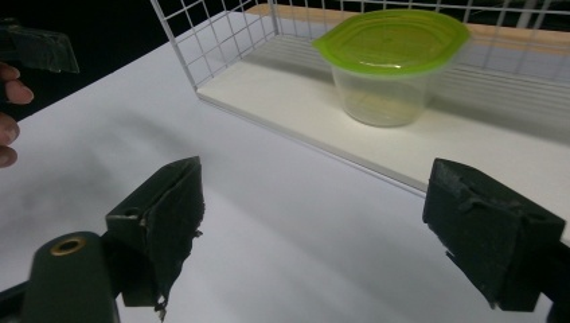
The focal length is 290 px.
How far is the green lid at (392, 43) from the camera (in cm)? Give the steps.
Actual span ≈ 10.7 cm
Edge pixels: (313, 43), (463, 43)
Span in pixels = 463 − 313 = 150 px
Depth = focal length × actual span / span in pixels = 290 × 10.7 / 150 = 20.7 cm
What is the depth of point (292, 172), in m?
0.250
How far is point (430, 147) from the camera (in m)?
0.223
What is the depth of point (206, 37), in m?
0.496
